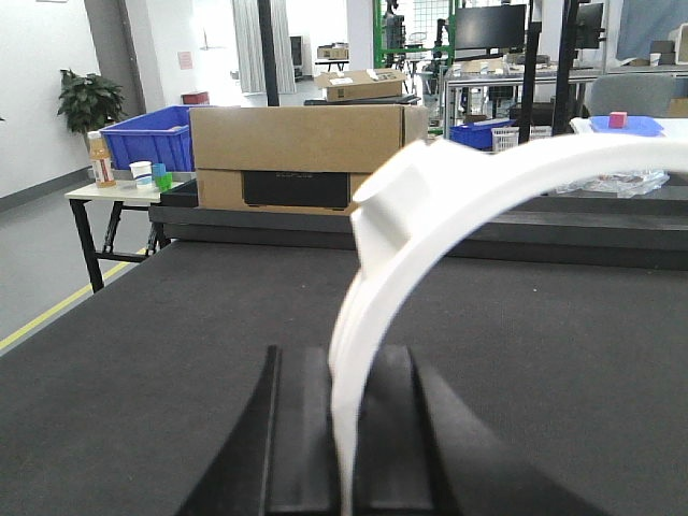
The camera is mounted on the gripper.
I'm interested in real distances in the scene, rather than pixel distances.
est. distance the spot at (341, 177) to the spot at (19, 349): 64.1 centimetres
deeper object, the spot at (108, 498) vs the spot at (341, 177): the spot at (341, 177)
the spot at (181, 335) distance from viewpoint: 84.2 centimetres
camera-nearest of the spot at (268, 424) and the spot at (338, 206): the spot at (268, 424)
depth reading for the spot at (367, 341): 8.8 centimetres
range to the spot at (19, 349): 80.8 centimetres
